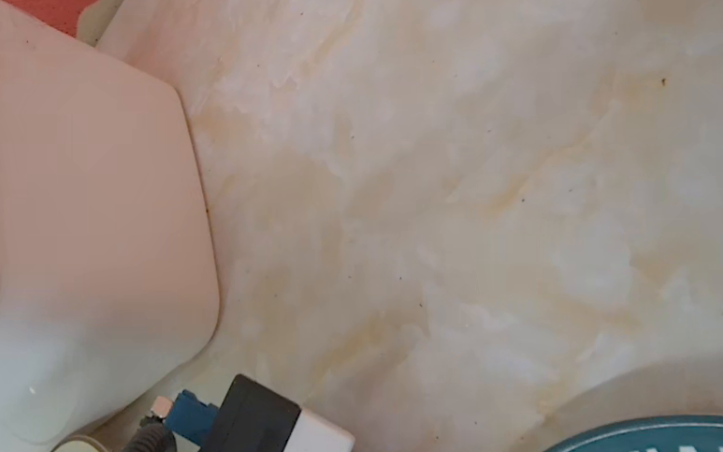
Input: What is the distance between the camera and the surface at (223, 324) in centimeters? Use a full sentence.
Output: The z-distance from the camera to the surface at (223, 324) is 35.0 cm.
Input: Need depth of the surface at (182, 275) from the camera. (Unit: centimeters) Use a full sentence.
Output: The photo places the surface at (182, 275) at a depth of 33.8 cm.
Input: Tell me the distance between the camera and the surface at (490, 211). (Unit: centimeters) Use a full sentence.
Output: In this image, the depth of the surface at (490, 211) is roughly 25.8 cm.
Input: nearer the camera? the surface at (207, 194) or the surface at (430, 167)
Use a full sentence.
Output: Of the surface at (430, 167) and the surface at (207, 194), the one nearer the lens is the surface at (430, 167).
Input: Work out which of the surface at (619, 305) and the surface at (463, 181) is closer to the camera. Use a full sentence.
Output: For the surface at (619, 305) versus the surface at (463, 181), closer to the camera is the surface at (619, 305).
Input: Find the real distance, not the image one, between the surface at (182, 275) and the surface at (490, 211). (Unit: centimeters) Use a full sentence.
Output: As the crow flies, the surface at (182, 275) to the surface at (490, 211) is 17.2 cm.
